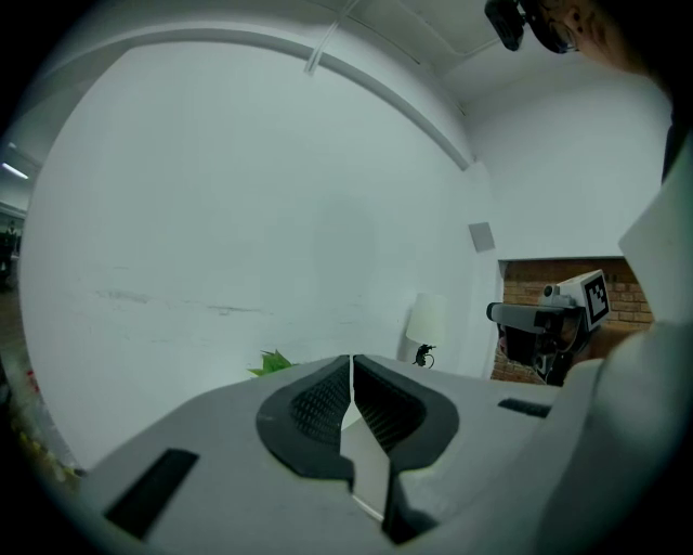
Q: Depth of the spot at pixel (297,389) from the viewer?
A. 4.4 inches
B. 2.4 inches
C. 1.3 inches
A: B
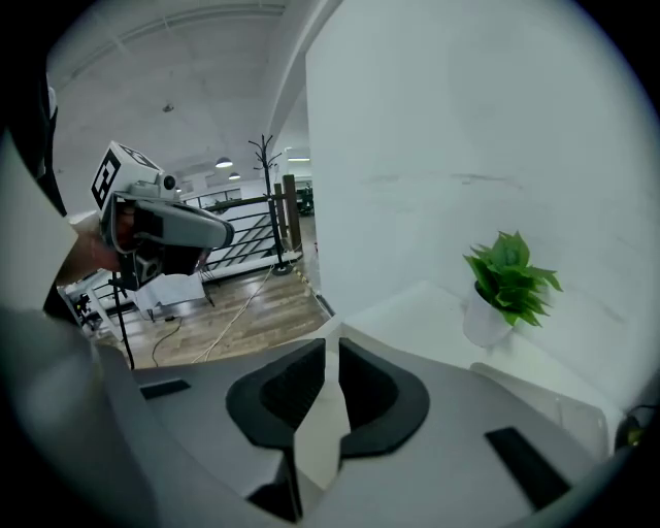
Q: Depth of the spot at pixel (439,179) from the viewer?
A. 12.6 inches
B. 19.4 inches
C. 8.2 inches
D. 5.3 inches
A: A
